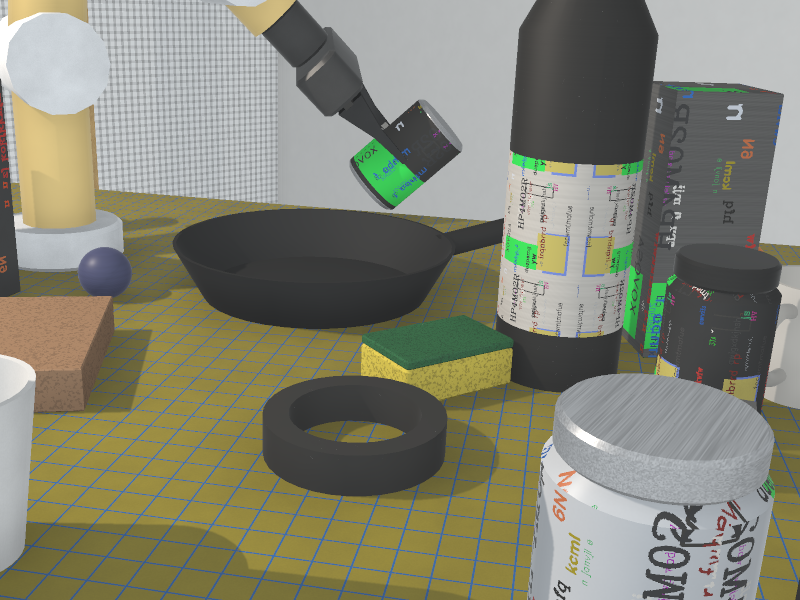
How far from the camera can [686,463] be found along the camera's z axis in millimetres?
274

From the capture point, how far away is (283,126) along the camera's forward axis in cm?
455.0

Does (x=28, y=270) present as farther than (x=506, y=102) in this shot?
No

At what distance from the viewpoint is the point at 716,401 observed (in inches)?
12.43

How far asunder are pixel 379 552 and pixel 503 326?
0.24 metres

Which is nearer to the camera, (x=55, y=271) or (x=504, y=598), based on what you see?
(x=504, y=598)

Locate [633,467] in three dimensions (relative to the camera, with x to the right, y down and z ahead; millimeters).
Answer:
(69, 49, 278)

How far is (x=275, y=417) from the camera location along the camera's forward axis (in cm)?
52.7

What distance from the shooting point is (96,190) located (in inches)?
45.77

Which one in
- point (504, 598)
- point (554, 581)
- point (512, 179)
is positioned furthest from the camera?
point (512, 179)

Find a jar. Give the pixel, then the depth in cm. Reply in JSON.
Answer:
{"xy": [651, 493], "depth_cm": 27.8}

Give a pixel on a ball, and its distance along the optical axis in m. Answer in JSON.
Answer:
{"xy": [105, 272], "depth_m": 0.755}

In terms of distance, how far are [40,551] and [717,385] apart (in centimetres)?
37.8

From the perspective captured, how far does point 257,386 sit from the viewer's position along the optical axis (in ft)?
2.05

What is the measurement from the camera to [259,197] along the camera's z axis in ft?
15.15

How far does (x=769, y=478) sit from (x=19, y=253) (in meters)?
0.71

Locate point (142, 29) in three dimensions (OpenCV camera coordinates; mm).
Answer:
(-1089, -1144, 3984)

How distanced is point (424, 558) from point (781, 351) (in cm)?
31.3

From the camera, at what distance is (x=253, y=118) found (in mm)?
4474
